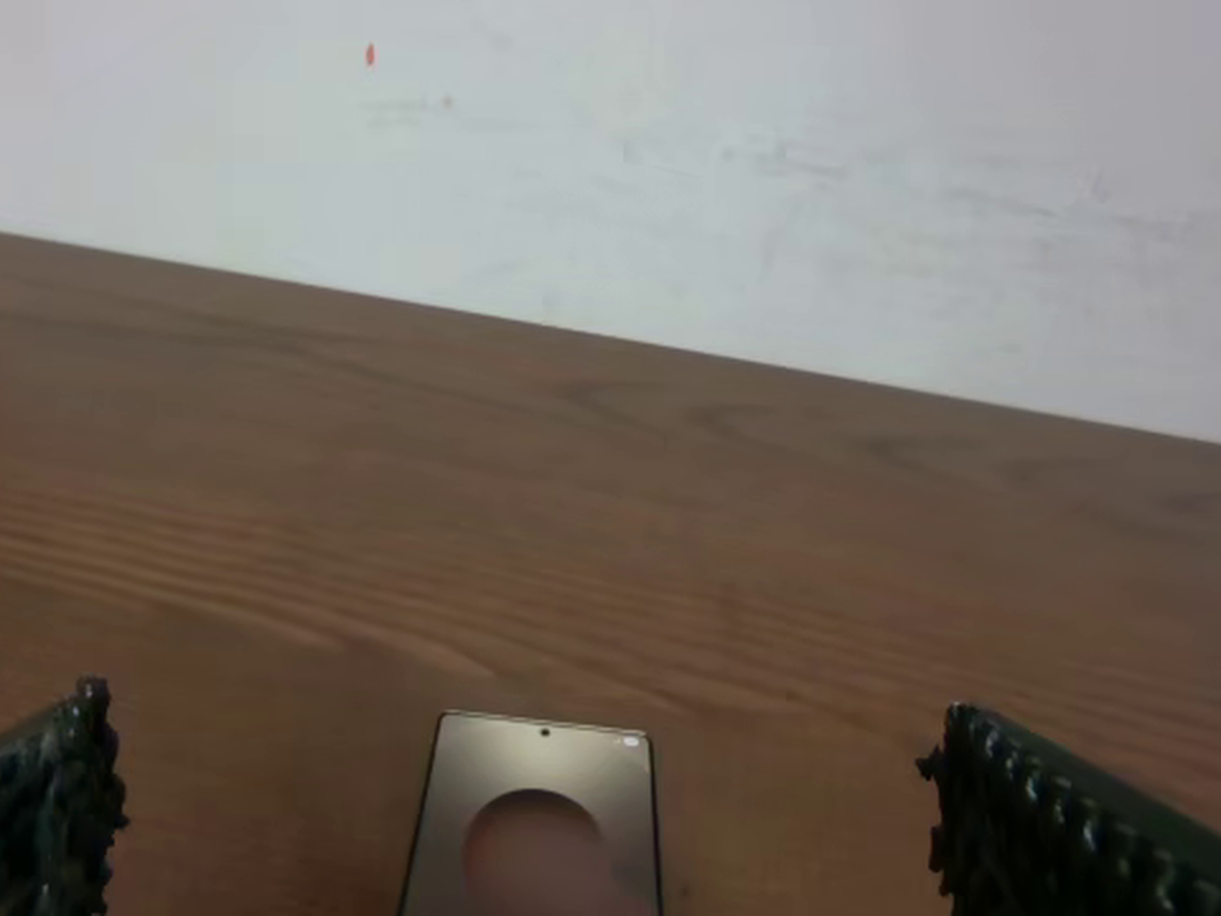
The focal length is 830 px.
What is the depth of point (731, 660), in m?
0.35
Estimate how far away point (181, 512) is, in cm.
37.8
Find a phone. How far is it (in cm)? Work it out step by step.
Pixel: (538, 828)
Edge pixels: (420, 814), (655, 814)
Apparent span = 655 − 420 = 235 px
True span ≈ 7.5 cm
Distance = focal length × true span ÷ apparent span = 830 × 7.5 ÷ 235 = 26.5 cm
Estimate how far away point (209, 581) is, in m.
0.34
